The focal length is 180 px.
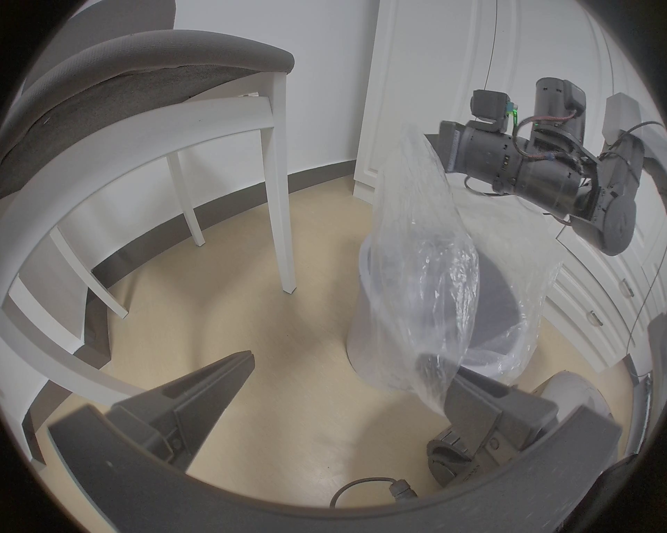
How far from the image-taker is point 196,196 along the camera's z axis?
49.4cm

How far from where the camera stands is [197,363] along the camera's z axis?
286 millimetres

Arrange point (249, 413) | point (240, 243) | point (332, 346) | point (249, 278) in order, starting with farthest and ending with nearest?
1. point (240, 243)
2. point (249, 278)
3. point (332, 346)
4. point (249, 413)

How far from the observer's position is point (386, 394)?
293 millimetres

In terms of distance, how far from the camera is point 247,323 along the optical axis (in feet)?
1.197

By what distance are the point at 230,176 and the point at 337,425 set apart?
77.3 centimetres

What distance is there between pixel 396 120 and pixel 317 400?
83.2cm

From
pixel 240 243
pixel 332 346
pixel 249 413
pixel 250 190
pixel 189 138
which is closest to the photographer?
pixel 189 138

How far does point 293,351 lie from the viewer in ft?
1.106

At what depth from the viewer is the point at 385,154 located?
0.615 metres

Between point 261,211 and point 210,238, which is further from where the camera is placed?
point 261,211

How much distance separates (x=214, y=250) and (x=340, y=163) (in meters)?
0.814

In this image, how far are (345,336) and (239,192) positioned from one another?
2.063ft

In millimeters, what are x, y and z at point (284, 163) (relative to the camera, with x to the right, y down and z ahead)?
(-69, -148, 232)

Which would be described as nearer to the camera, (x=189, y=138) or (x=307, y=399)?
(x=189, y=138)

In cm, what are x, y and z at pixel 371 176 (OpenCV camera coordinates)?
(16.4, -38.7, 70.5)

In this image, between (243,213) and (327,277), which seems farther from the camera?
(243,213)

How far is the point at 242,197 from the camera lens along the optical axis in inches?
24.96

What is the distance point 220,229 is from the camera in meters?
0.583

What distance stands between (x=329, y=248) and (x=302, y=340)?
29.6 cm

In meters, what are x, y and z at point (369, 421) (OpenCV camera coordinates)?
(0.067, 0.276, 0.256)

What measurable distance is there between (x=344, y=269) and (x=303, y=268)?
0.379ft

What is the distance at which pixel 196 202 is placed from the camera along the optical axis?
507mm
